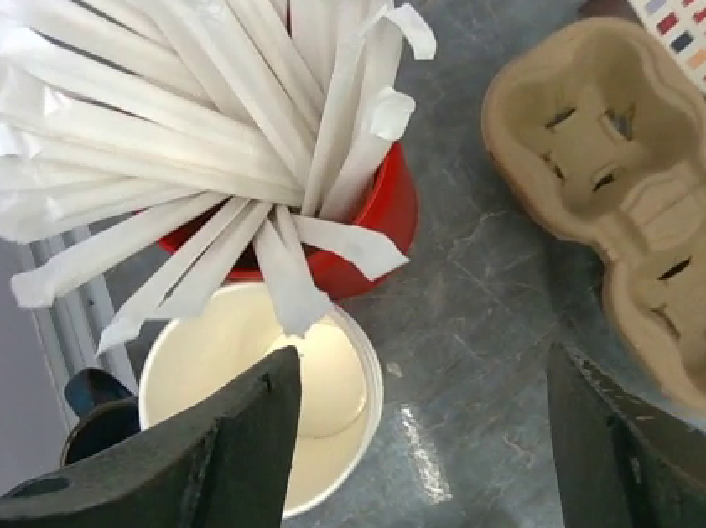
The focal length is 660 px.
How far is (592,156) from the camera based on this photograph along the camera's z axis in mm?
364

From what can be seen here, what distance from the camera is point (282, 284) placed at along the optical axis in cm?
20.8

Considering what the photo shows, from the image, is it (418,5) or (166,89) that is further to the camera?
(418,5)

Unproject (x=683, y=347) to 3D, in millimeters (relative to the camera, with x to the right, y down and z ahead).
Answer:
(182, 46, 344)

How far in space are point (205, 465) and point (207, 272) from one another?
14.1 centimetres

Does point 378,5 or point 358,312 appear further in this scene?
point 358,312

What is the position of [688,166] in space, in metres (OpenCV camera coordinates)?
(0.172, -0.050, 0.320)

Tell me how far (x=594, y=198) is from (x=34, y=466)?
36.1 cm

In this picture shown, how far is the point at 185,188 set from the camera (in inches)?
10.34

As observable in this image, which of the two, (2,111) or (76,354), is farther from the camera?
(76,354)

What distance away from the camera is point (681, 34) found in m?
0.374

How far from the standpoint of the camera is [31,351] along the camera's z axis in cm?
44.3

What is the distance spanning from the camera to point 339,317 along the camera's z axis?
0.832 feet

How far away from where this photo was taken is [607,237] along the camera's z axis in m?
0.319

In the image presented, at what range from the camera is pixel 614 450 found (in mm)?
90

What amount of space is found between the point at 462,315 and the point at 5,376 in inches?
10.79

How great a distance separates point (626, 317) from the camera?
312 mm

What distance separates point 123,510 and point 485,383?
0.327 meters

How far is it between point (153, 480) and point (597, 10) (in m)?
0.379

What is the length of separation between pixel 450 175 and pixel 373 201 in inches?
6.31

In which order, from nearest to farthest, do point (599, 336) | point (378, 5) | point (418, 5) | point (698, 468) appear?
point (698, 468)
point (378, 5)
point (599, 336)
point (418, 5)

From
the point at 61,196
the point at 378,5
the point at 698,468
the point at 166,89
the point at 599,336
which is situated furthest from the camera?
the point at 599,336

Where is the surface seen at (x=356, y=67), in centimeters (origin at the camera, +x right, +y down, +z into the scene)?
(0.2, -6.3, 21.4)
